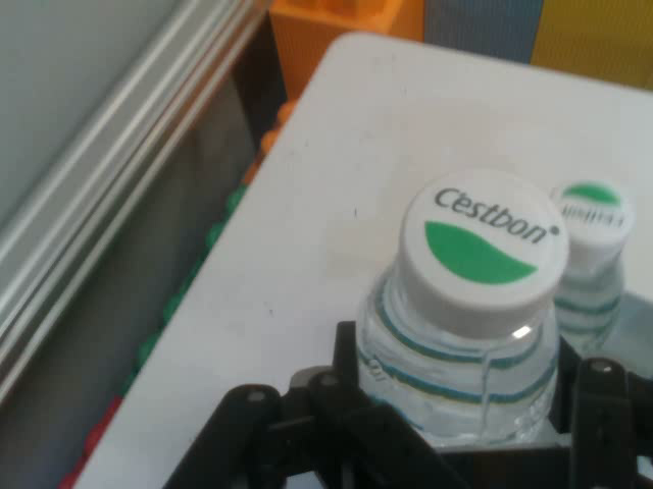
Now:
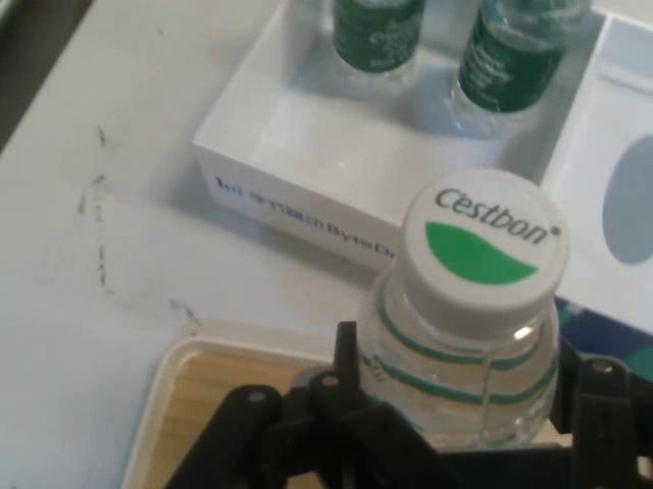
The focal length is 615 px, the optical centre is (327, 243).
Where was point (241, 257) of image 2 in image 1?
out of view
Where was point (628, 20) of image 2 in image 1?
out of view
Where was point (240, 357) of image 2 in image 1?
out of view
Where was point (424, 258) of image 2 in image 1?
moved
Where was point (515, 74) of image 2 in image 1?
out of view
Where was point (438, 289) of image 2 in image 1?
moved
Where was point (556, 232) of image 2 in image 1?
moved
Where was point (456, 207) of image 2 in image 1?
moved
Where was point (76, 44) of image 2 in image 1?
[181, 323]
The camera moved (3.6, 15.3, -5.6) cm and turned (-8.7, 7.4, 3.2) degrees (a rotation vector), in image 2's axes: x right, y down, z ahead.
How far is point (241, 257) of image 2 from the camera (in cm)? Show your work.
Match in image 1: out of view, so can't triangulate
Depth by eye ≈ 41.0 cm
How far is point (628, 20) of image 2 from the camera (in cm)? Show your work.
Match in image 1: out of view, so can't triangulate
Depth by eye ≈ 43.1 cm
